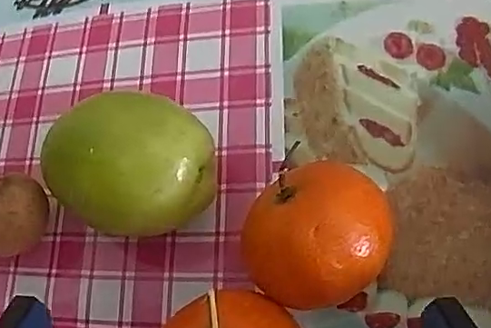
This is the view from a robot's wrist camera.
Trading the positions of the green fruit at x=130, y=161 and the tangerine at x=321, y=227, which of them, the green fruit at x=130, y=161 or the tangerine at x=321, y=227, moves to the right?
The green fruit

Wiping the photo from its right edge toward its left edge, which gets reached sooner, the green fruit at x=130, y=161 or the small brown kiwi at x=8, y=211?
The green fruit

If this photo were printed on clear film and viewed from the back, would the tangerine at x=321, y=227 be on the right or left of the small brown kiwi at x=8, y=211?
Left

